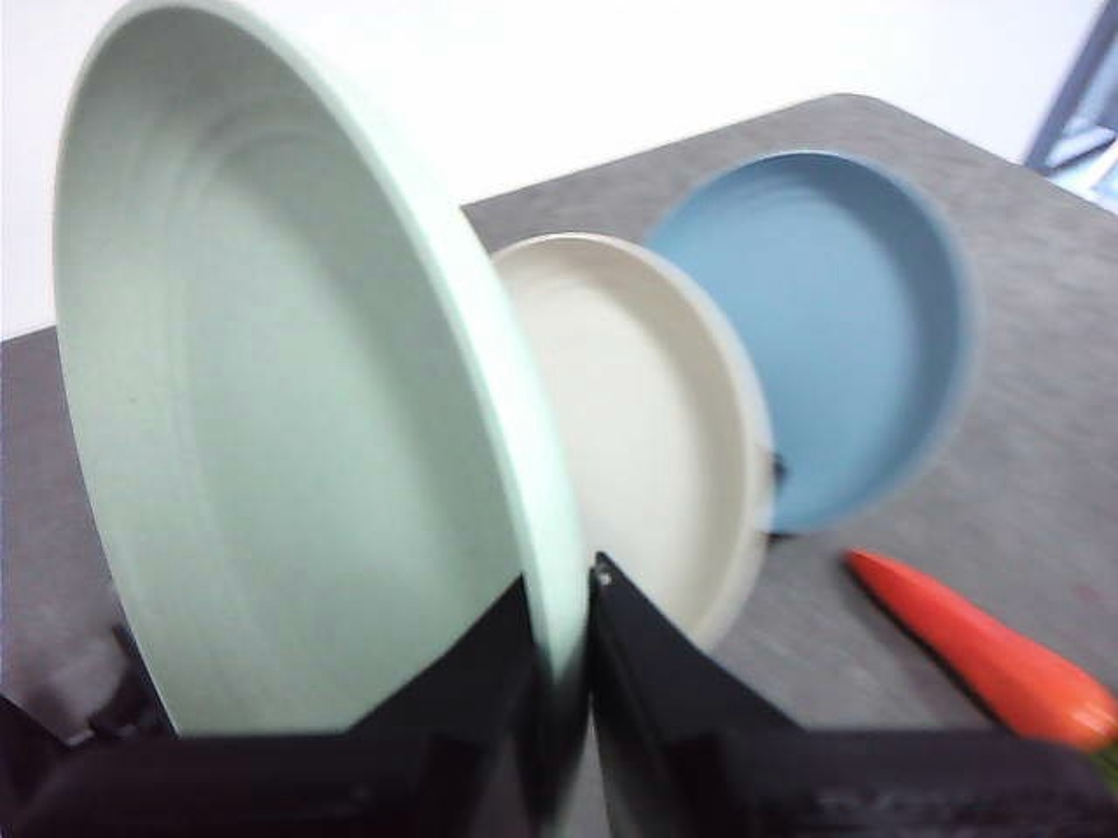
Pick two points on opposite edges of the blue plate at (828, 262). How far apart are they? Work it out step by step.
Actual span ≈ 18.2 cm
Opposite edges: (762, 160), (904, 475)
Span in pixels = √((904 - 762)² + (475 - 160)²) = 346 px
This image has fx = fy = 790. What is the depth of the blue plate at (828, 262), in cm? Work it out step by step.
Depth = focal length · actual span / span in pixels = 790 · 18.2 / 346 = 41.6 cm
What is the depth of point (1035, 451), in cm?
52.9
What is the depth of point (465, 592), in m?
0.160
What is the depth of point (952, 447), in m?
0.526
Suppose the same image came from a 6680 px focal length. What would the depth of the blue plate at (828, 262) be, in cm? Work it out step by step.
Depth = focal length · actual span / span in pixels = 6680 · 18.2 / 346 = 351.4 cm
